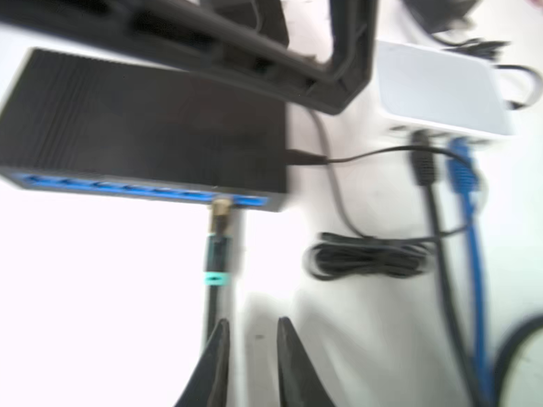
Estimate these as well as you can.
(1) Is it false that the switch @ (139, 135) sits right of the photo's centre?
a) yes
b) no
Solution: a)
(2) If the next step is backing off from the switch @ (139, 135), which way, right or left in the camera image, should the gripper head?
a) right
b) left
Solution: a)
